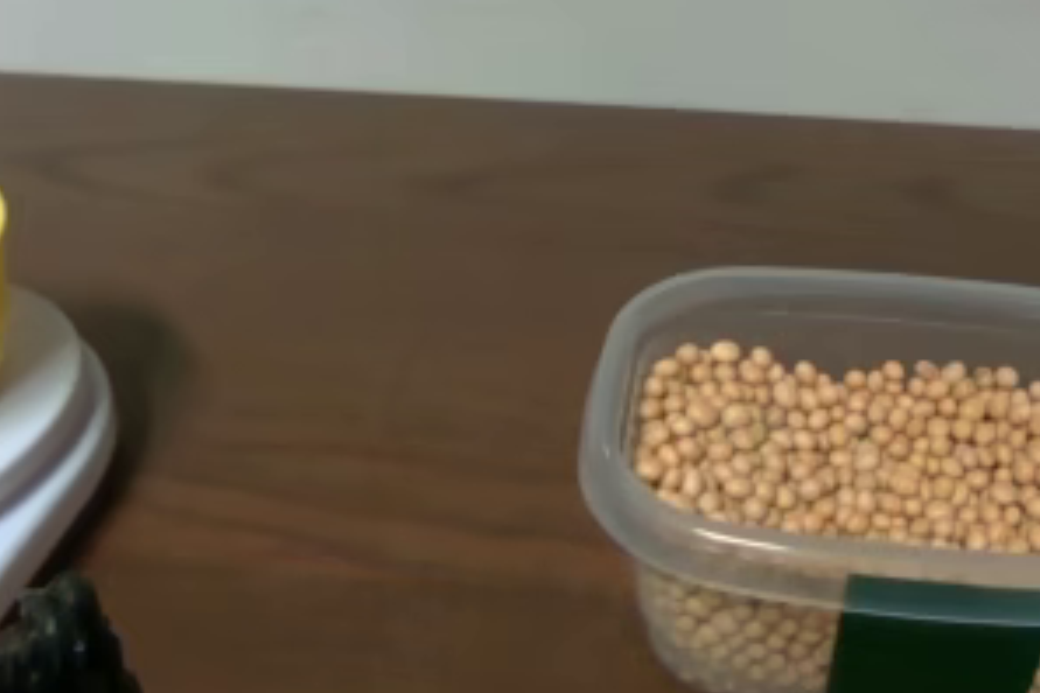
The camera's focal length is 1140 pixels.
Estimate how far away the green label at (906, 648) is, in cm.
26.8
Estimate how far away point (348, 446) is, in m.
0.37
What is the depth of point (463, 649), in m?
0.30
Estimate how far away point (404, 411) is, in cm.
38.9
